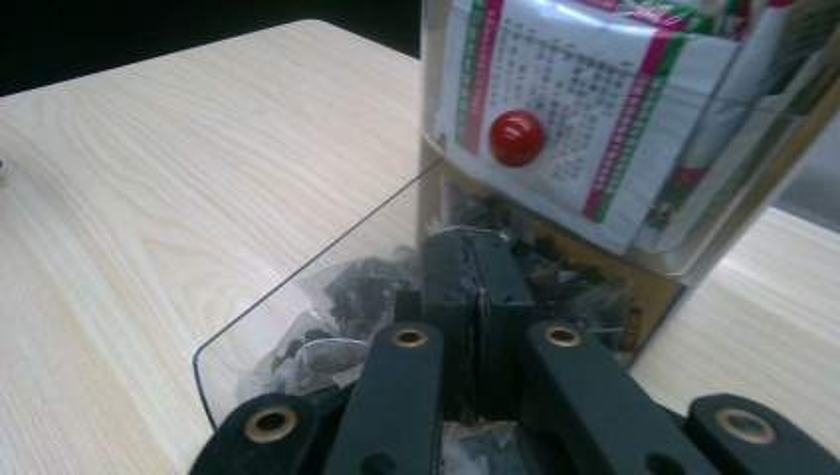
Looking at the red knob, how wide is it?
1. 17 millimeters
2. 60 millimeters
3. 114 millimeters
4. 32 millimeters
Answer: 1
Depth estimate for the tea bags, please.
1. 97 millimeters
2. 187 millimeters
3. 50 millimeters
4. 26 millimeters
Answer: 2
